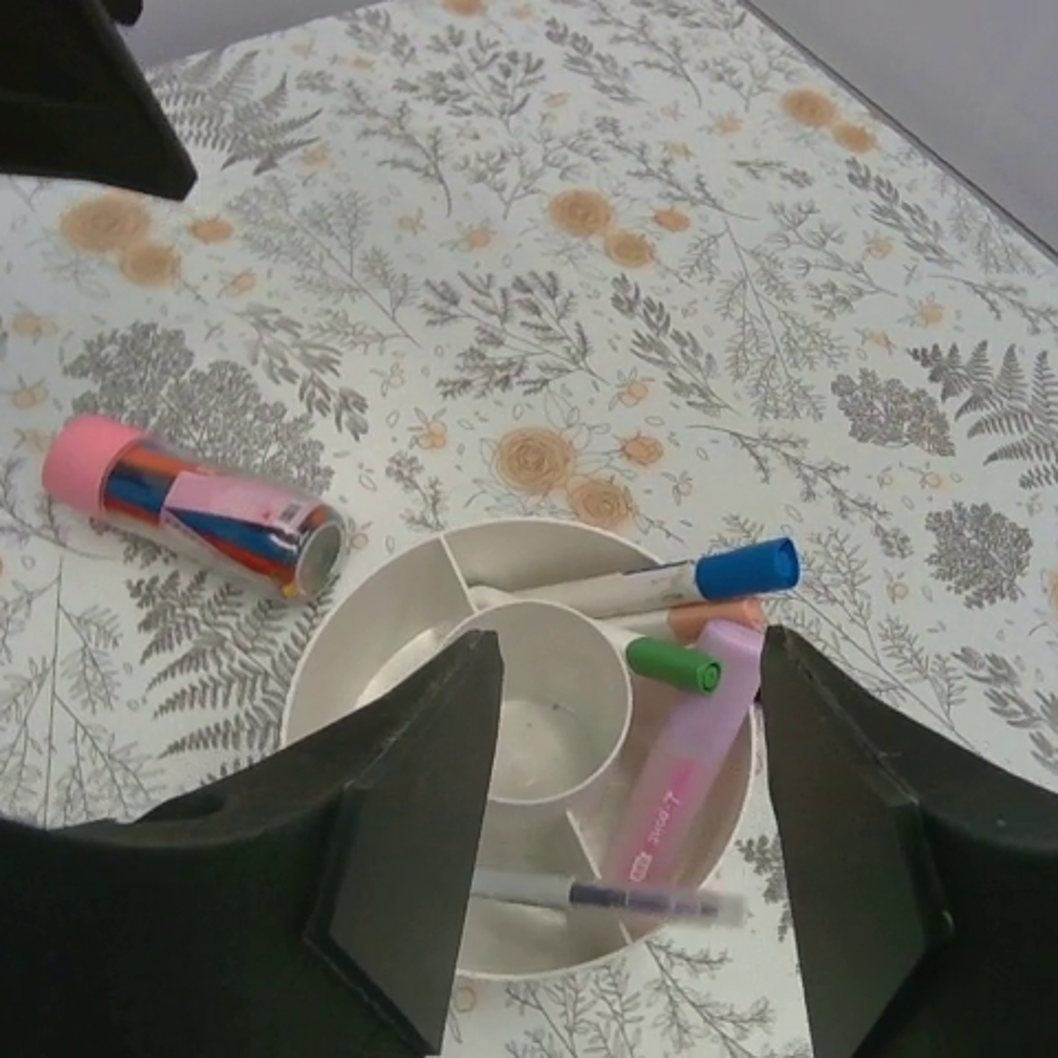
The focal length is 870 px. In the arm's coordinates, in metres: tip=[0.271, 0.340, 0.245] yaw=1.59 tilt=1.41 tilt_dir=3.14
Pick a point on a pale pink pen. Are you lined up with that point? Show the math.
Pale pink pen: pixel (688, 794)
Where the gripper would land if lowered vertically: (584, 811)
Offset right in the picture: about 0.036 m
Offset up in the picture: about 0.015 m
Picture right, in the arm's axes = (cos(yaw), sin(yaw)) = (cos(1.59), sin(1.59)) = (-0.019, 1.000)
Picture up, in the arm's axes = (-sin(yaw), cos(yaw)) = (-1.000, -0.019)
Move = offset right * picture right + offset up * picture up = 0.036 * (-0.019, 1.000) + 0.015 * (-1.000, -0.019) = (-0.016, 0.036) m
Target = tip + move = (0.271, 0.340) + (-0.016, 0.036) = (0.255, 0.376) m
Length of the move = sqrt((-0.016)^2 + 0.036^2) = 0.039 m
Lined up (within 0.02 m)? 0.039 >= 0.02, so no
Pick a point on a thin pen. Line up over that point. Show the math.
Thin pen: pixel (594, 898)
Where the gripper would land if lowered vertically: (584, 811)
Offset right in the picture: about 0.004 m
Offset up in the picture: about -0.022 m
Picture right, in the arm's axes = (cos(yaw), sin(yaw)) = (cos(1.59), sin(1.59)) = (-0.019, 1.000)
Picture up, in the arm's axes = (-sin(yaw), cos(yaw)) = (-1.000, -0.019)
Move = offset right * picture right + offset up * picture up = 0.004 * (-0.019, 1.000) + (-0.022) * (-1.000, -0.019) = (0.022, 0.004) m
Target = tip + move = (0.271, 0.340) + (0.022, 0.004) = (0.293, 0.344) m
Length of the move = sqrt(0.022^2 + 0.004^2) = 0.022 m
Lined up to begin with (within 0.02 m)? 0.022 >= 0.02, so no
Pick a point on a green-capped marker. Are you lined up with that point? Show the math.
Green-capped marker: pixel (675, 662)
Where the gripper would land if lowered vertically: (584, 811)
Offset right in the picture: about 0.027 m
Offset up in the picture: about 0.045 m
Picture right, in the arm's axes = (cos(yaw), sin(yaw)) = (cos(1.59), sin(1.59)) = (-0.019, 1.000)
Picture up, in the arm's axes = (-sin(yaw), cos(yaw)) = (-1.000, -0.019)
Move = offset right * picture right + offset up * picture up = 0.027 * (-0.019, 1.000) + 0.045 * (-1.000, -0.019) = (-0.046, 0.026) m
Target = tip + move = (0.271, 0.340) + (-0.046, 0.026) = (0.225, 0.366) m
Length of the move = sqrt((-0.046)^2 + 0.026^2) = 0.053 m
Lined up (within 0.02 m)? 0.053 >= 0.02, so no
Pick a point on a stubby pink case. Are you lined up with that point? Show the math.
Stubby pink case: pixel (195, 497)
Where the gripper would land if lowered vertically: (584, 811)
Offset right in the picture: about -0.161 m
Offset up in the picture: about 0.136 m
Picture right, in the arm's axes = (cos(yaw), sin(yaw)) = (cos(1.59), sin(1.59)) = (-0.019, 1.000)
Picture up, in the arm's axes = (-sin(yaw), cos(yaw)) = (-1.000, -0.019)
Move = offset right * picture right + offset up * picture up = -0.161 * (-0.019, 1.000) + 0.136 * (-1.000, -0.019) = (-0.133, -0.164) m
Target = tip + move = (0.271, 0.340) + (-0.133, -0.164) = (0.138, 0.176) m
Length of the move = sqrt((-0.133)^2 + (-0.164)^2) = 0.211 m
Lined up (within 0.02 m)? 0.211 >= 0.02, so no
